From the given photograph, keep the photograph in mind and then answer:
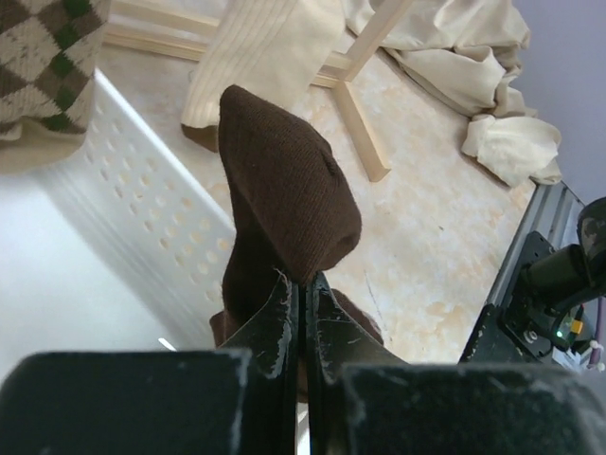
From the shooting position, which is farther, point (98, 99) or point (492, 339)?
point (492, 339)

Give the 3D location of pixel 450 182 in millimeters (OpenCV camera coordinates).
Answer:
(188, -57, 520)

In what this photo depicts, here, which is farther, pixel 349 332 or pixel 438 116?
pixel 438 116

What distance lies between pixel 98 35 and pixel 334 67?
12.12 inches

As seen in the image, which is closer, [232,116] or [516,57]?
[232,116]

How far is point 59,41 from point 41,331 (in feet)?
0.493

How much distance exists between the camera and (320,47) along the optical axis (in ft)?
0.893

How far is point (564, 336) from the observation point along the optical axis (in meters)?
0.457

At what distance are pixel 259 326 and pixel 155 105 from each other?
0.303 m

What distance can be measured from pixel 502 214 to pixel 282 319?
0.526 m

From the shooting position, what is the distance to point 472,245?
1.566ft

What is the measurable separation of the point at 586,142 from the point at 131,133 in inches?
27.82

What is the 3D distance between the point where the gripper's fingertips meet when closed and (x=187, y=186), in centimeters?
10.5

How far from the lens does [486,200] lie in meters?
0.544

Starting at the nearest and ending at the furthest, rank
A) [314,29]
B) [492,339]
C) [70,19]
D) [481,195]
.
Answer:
[70,19] → [314,29] → [492,339] → [481,195]

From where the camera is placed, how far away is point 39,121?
8.00 inches

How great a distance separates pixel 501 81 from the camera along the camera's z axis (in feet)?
1.888

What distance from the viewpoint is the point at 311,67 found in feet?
0.932

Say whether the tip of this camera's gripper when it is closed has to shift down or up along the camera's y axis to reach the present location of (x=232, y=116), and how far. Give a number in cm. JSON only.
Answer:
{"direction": "up", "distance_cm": 5.7}

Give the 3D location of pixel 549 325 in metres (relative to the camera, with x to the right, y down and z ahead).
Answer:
(0.271, 0.108, 0.444)

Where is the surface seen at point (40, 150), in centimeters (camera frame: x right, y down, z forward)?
(-14.1, -4.1, 21.8)

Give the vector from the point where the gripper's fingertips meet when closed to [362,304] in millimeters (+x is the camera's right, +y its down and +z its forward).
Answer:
(50, 46, 199)

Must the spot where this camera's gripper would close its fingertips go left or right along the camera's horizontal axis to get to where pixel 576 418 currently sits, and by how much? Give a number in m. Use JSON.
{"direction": "right", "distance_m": 0.020}

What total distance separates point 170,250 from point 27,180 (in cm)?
10.3

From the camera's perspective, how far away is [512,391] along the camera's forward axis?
3.2 centimetres

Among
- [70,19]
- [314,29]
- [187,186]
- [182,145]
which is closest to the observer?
[70,19]

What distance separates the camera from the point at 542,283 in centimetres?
45.4
